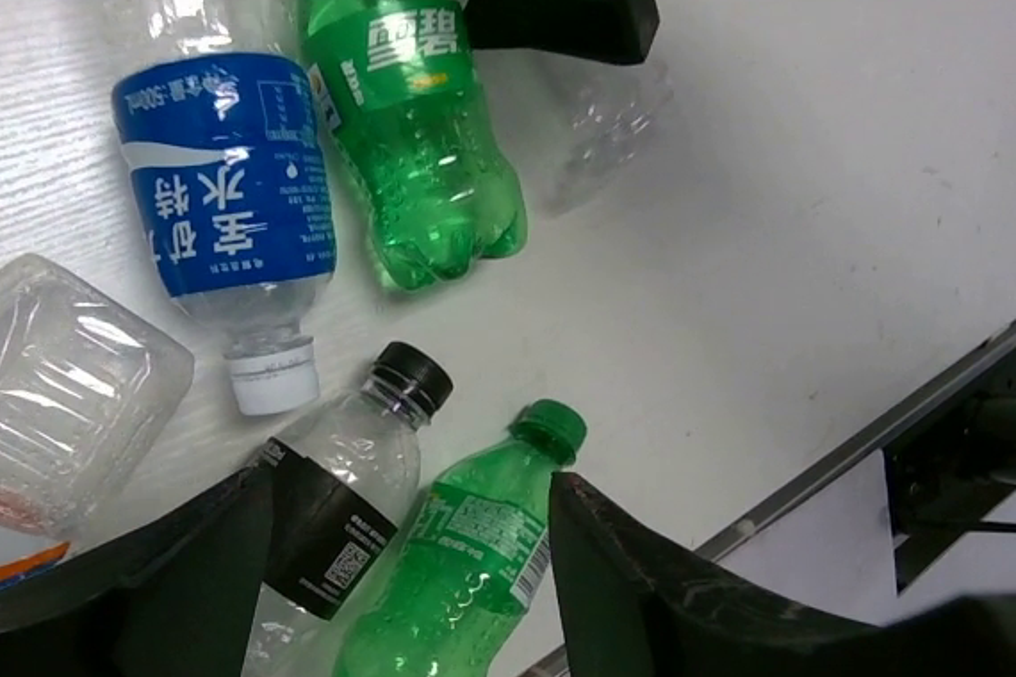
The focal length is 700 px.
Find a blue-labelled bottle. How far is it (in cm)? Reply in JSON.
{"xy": [214, 111], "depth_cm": 20.8}
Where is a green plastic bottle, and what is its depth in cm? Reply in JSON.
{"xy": [416, 658], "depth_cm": 26.6}
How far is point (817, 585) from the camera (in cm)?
45.8
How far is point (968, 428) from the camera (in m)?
0.50
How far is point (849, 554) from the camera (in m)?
0.47
